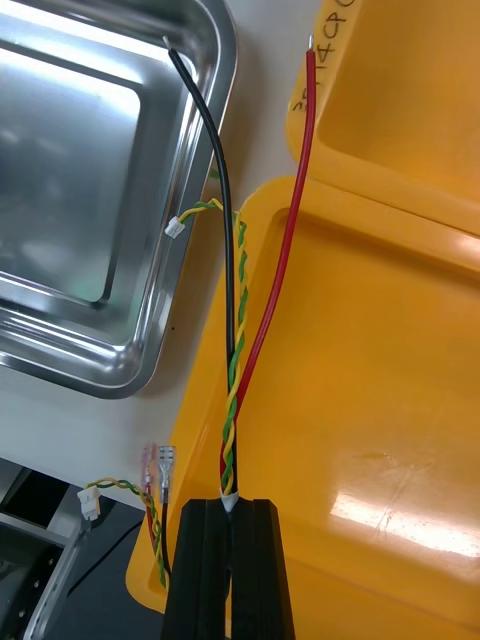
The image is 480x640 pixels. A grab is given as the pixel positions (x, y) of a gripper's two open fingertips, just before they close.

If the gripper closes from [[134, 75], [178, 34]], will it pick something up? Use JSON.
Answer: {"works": false, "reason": "misses"}

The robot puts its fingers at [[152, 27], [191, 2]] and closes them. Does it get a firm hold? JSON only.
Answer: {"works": false, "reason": "misses"}

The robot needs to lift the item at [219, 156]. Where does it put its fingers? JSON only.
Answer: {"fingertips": [[185, 132], [233, 102]]}

